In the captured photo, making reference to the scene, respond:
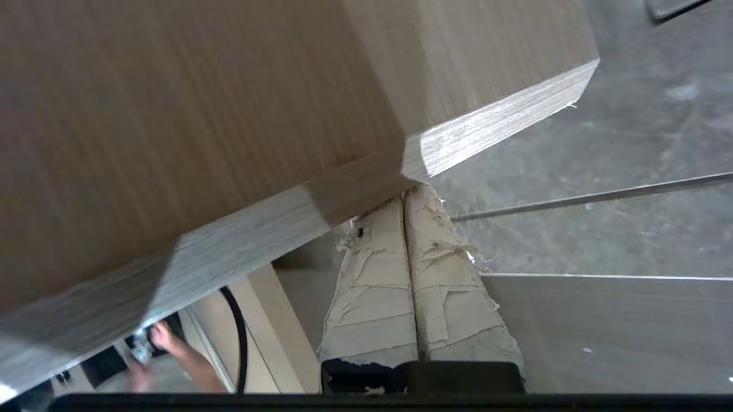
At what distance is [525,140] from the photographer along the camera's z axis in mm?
299
